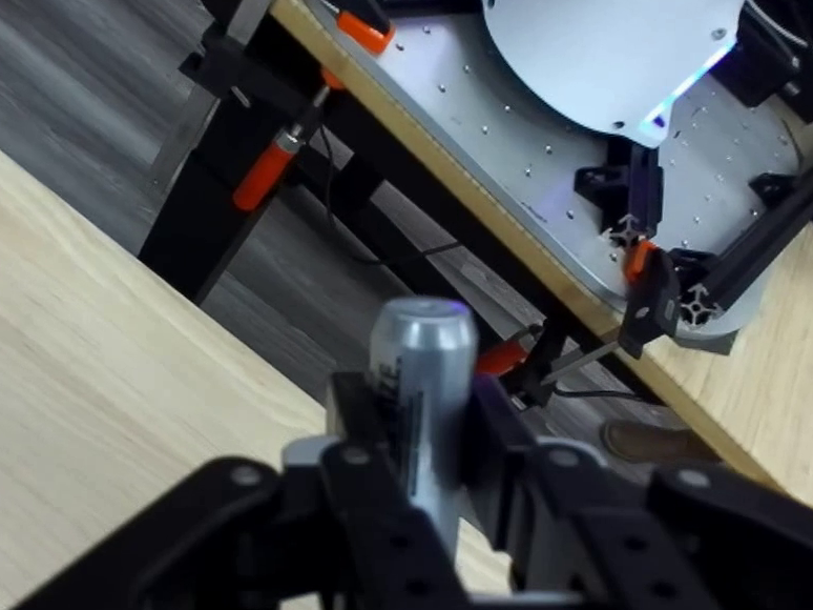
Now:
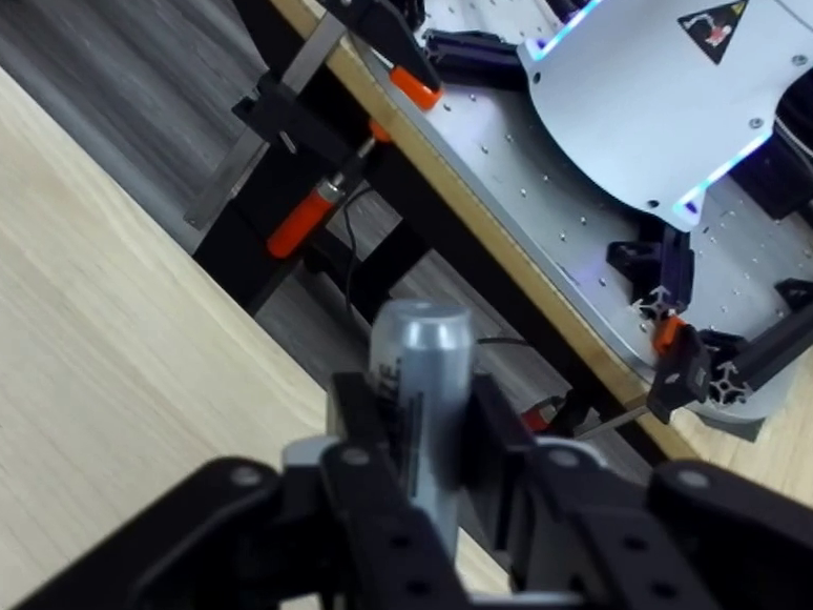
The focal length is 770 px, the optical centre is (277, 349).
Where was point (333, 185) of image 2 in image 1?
[292, 136]
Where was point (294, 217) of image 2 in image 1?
[257, 168]
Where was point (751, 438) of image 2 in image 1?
[725, 351]
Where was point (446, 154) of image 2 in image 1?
[402, 99]
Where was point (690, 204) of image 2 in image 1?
[658, 119]
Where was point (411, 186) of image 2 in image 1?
[370, 131]
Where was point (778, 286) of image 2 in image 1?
[753, 183]
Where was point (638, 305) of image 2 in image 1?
[607, 234]
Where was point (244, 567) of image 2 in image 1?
on the gripper
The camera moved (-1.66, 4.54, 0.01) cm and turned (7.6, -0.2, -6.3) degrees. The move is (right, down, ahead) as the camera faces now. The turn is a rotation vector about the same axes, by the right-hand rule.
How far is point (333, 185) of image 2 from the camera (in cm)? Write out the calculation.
Match in image 1: (292, 136)
Lens distortion: small
With the camera's turn undone = (292, 136) rotated by (-7.6, 0.2, 6.3) degrees = (311, 245)
Disparity in y = 245 − 185 = 60 px
Pixels from centre = 245 − 349 = -104 px
Depth = (focal length × move down − pixels from centre × move ahead) ÷ disparity = (770 × 4.54 − (-104) × 0.01) ÷ 60 = (3495.8 − (-1.04)) ÷ 60 = 3496.84 ÷ 60 = 58.3 cm
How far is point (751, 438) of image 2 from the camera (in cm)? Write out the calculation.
Match in image 1: (725, 351)
Lens distortion: small
With the camera's turn undone = (725, 351) rotated by (-7.6, 0.2, 6.3) degrees = (726, 504)
Disparity in y = 504 − 438 = 66 px
Pixels from centre = 504 − 349 = 155 px
Depth = (focal length × move down − pixels from centre × move ahead) ÷ disparity = (770 × 4.54 − 155 × 0.01) ÷ 66 = (3495.8 − 1.55) ÷ 66 = 3494.25 ÷ 66 = 52.9 cm
